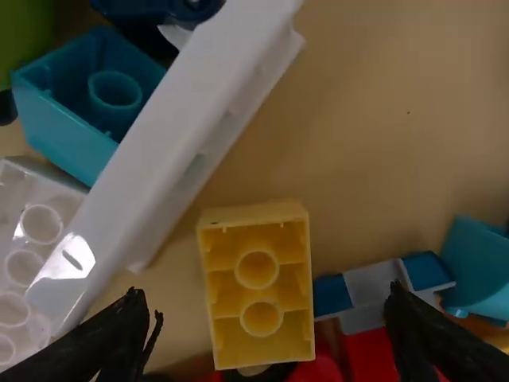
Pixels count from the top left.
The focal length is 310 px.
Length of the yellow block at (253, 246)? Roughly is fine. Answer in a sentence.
At its longest, the yellow block at (253, 246) measures roughly 5 centimeters.
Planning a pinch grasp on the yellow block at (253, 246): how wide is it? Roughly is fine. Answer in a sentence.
The yellow block at (253, 246) is approximately 3 centimeters in width.
